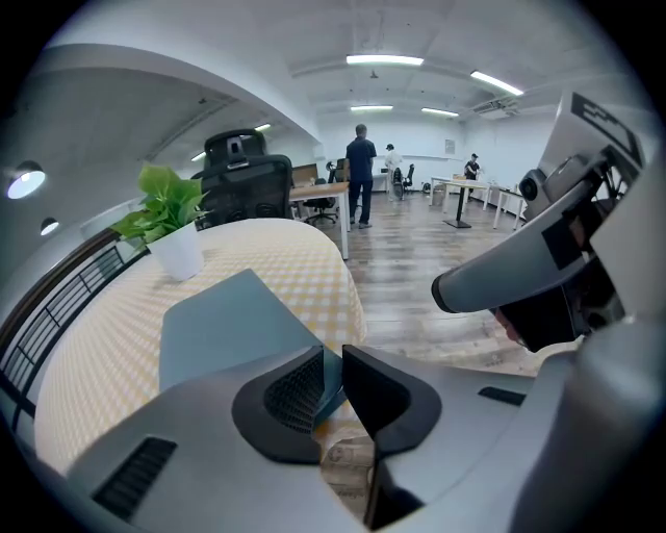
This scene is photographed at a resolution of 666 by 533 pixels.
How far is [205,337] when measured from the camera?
0.13 m

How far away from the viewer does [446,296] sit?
7.0 centimetres

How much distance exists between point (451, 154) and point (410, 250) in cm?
502.7

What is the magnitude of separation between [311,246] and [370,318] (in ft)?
2.96

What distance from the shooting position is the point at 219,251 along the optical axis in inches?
13.62

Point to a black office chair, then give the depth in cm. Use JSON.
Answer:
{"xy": [245, 172], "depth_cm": 60.1}

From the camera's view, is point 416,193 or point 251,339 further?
point 416,193

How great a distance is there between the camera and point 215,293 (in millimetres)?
192

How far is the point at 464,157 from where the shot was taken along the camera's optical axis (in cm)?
372.5

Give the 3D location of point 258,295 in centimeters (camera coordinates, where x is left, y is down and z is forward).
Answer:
(9.3, 3.4, 18.4)

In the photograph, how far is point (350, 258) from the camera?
5.854ft

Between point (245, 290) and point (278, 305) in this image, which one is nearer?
point (278, 305)

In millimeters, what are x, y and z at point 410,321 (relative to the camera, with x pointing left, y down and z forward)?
(-528, 367, 983)

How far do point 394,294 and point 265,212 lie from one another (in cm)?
110.5

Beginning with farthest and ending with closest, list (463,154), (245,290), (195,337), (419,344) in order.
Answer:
(463,154) → (419,344) → (245,290) → (195,337)

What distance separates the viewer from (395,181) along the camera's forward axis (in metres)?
4.02

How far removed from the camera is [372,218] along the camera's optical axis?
305.8 cm

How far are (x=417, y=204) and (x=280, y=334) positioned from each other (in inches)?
190.28
